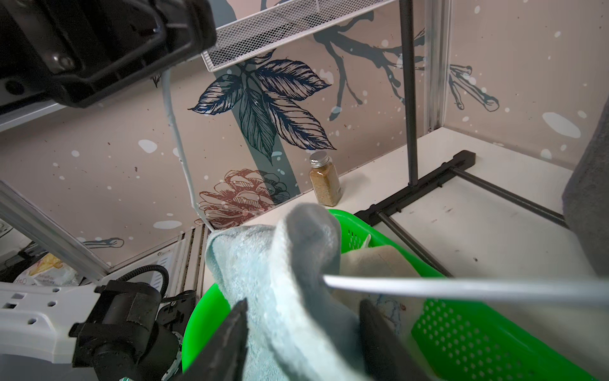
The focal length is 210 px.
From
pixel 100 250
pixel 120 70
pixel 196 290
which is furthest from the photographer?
pixel 100 250

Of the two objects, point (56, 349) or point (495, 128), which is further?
point (495, 128)

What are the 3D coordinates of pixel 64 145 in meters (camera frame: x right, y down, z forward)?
(-0.488, -0.081, 0.436)

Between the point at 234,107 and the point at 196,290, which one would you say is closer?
the point at 196,290

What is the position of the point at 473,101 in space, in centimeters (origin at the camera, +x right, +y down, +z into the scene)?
(43.4, -20.7, 54.4)

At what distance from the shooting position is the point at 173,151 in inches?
19.76

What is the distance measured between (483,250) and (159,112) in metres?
0.65

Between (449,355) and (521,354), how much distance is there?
0.244ft

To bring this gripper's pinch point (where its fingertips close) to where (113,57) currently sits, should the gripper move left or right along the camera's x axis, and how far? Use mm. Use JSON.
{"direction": "left", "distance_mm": 87}

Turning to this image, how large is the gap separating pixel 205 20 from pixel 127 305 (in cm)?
33.2

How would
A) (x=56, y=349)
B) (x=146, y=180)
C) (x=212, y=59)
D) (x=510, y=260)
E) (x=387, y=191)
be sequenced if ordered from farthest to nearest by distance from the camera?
(x=146, y=180) → (x=387, y=191) → (x=212, y=59) → (x=510, y=260) → (x=56, y=349)

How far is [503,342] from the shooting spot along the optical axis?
0.18 meters

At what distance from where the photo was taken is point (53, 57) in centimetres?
9.0

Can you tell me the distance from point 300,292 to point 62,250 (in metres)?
0.72

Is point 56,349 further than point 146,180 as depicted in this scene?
No

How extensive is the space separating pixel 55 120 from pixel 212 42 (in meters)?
0.56

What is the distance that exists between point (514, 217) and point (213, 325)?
484mm

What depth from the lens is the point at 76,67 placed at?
0.313ft

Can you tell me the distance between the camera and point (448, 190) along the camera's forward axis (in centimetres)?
42.9

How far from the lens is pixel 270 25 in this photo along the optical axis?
410 mm

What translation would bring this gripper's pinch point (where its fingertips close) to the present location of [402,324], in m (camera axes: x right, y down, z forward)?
(0.101, 0.079, 0.123)

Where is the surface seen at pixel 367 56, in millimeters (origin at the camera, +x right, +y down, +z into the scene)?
(163, -307, 536)

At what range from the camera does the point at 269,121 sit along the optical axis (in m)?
0.54

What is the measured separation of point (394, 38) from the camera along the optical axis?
53.4 cm

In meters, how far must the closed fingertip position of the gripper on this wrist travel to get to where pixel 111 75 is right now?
0.13

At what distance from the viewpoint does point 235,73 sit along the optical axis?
0.47 meters

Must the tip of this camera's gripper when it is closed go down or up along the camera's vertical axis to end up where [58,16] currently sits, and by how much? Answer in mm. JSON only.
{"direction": "up", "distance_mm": 115}
